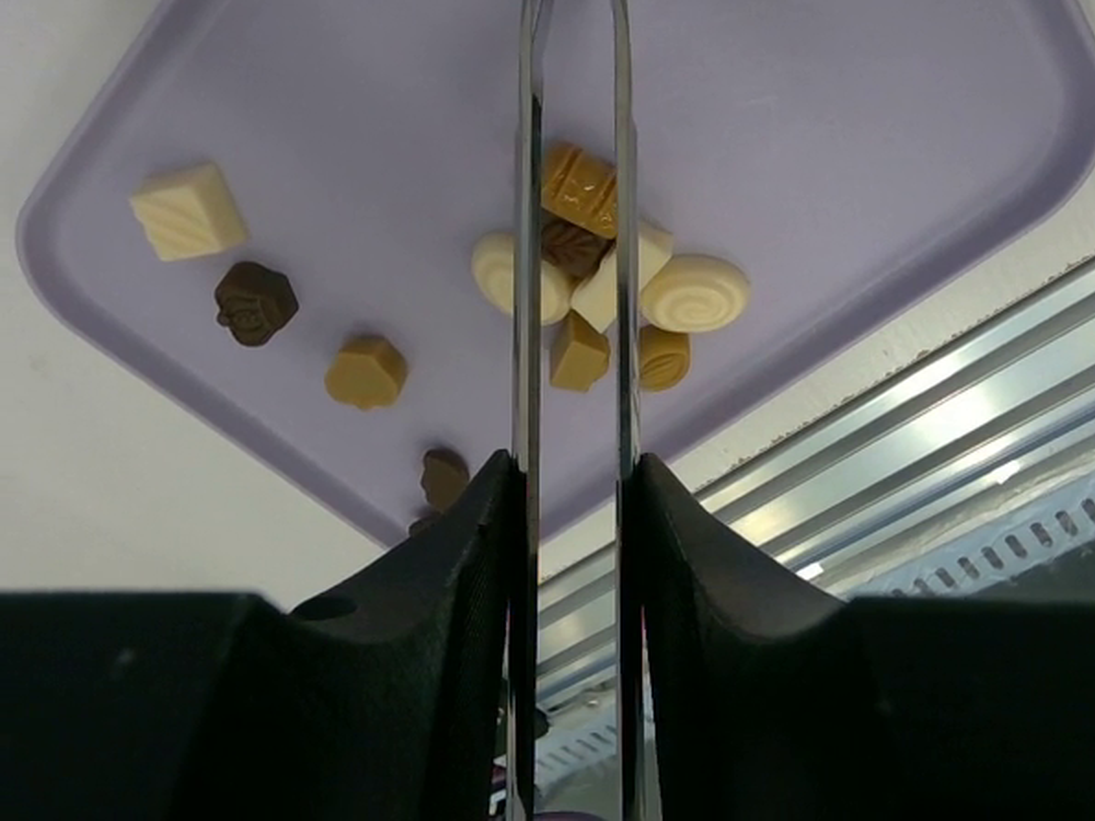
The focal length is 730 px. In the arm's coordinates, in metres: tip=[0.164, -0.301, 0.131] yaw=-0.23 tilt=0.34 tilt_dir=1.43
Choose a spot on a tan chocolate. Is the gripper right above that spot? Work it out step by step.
Tan chocolate: pixel (578, 361)
Going straight down, the gripper lands at: (586, 282)
Gap right in the picture ≈ -0.003 m
Gap up in the picture ≈ -0.027 m
Picture right, in the arm's axes = (cos(yaw), sin(yaw)) = (cos(-0.23), sin(-0.23)) = (0.974, -0.228)
Picture up, in the arm's axes = (-sin(yaw), cos(yaw)) = (0.228, 0.974)
Move = gap right × picture right + gap up × picture up = -0.003 × (0.974, -0.228) + (-0.027) × (0.228, 0.974) = (-0.009, -0.026) m
Goal = tip + move = (0.164, -0.301) + (-0.009, -0.026) = (0.155, -0.327) m
Distance to move = √((-0.009)² + (-0.026)²) = 0.028 m
Lined up (within 0.02 m)? 0.028 ≥ 0.02, so no
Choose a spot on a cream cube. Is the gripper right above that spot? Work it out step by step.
Cream cube: pixel (186, 208)
Going straight down, the gripper lands at: (586, 282)
Gap right in the picture ≈ -0.127 m
Gap up in the picture ≈ 0.023 m
Picture right, in the arm's axes = (cos(yaw), sin(yaw)) = (cos(-0.23), sin(-0.23)) = (0.974, -0.228)
Picture up, in the arm's axes = (-sin(yaw), cos(yaw)) = (0.228, 0.974)
Move = gap right × picture right + gap up × picture up = -0.127 × (0.974, -0.228) + 0.023 × (0.228, 0.974) = (-0.118, 0.051) m
Goal = tip + move = (0.164, -0.301) + (-0.118, 0.051) = (0.046, -0.250) m
Distance to move = √((-0.118)² + 0.051²) = 0.129 m
Lined up (within 0.02 m)? 0.129 ≥ 0.02, so no
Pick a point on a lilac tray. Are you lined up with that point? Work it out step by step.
Lilac tray: pixel (865, 107)
Going straight down, the gripper lands at: (586, 282)
Gap right in the picture ≈ 0.084 m
Gap up in the picture ≈ 0.053 m
Picture right, in the arm's axes = (cos(yaw), sin(yaw)) = (cos(-0.23), sin(-0.23)) = (0.974, -0.228)
Picture up, in the arm's axes = (-sin(yaw), cos(yaw)) = (0.228, 0.974)
Move = gap right × picture right + gap up × picture up = 0.084 × (0.974, -0.228) + 0.053 × (0.228, 0.974) = (0.094, 0.032) m
Goal = tip + move = (0.164, -0.301) + (0.094, 0.032) = (0.258, -0.269) m
Distance to move = √(0.094² + 0.032²) = 0.099 m
Lined up (within 0.02 m)? 0.099 ≥ 0.02, so no
